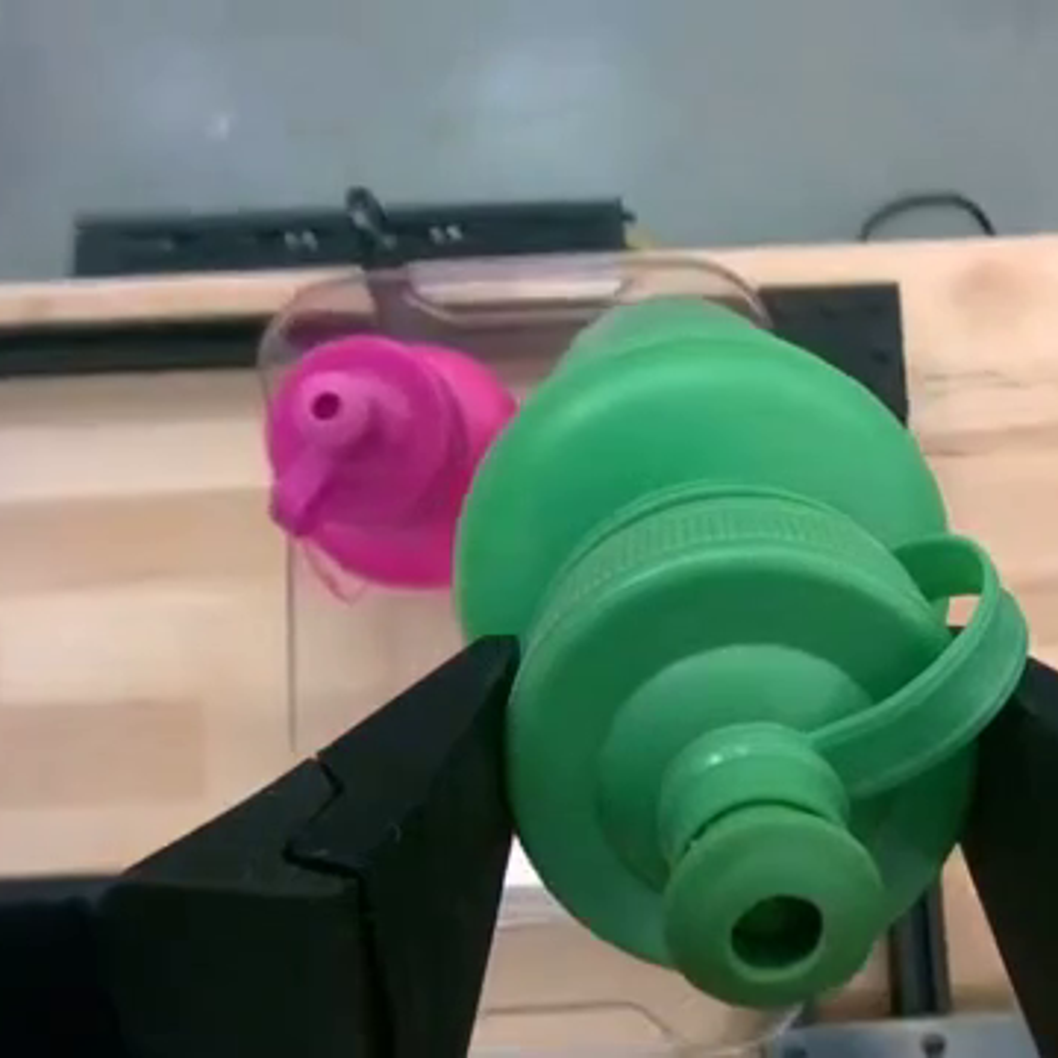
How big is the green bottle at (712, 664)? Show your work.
Real size ≈ 7.2 cm
Edges: (568, 910), (871, 393)
Apparent size = √((871 − 568)² + (910 − 393)²) = 599 px
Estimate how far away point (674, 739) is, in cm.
8.8
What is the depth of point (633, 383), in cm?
12.0
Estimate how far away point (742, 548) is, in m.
0.088
